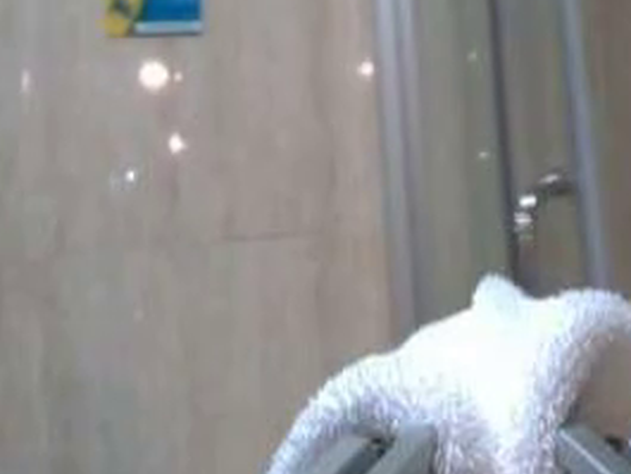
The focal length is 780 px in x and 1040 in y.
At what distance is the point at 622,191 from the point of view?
101.5 centimetres

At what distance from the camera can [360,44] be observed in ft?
3.31

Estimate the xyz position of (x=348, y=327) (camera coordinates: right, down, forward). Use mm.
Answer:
(43, 83, 968)

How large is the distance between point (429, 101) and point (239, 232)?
26.4 centimetres

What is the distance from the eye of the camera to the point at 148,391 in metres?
0.95

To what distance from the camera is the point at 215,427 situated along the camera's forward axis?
0.95m

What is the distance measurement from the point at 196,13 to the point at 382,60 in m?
0.24

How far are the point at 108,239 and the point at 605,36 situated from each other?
689 mm

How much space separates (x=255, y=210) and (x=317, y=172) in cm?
8.4

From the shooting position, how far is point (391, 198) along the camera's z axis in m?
0.97

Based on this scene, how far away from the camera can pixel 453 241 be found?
0.87 metres

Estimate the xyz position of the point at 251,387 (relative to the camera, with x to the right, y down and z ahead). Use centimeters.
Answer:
(-7.3, 13.3, 95.6)

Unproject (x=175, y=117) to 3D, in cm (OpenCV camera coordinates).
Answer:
(-17.0, -11.2, 98.5)

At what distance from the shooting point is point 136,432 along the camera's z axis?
94.5 cm

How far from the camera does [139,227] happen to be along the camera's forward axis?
969 millimetres

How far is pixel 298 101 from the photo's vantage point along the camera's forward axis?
39.15 inches

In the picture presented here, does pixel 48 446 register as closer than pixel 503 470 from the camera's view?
No

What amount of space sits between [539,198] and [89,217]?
586 millimetres

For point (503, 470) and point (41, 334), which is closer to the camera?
point (503, 470)

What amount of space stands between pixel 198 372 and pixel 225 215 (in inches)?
5.67
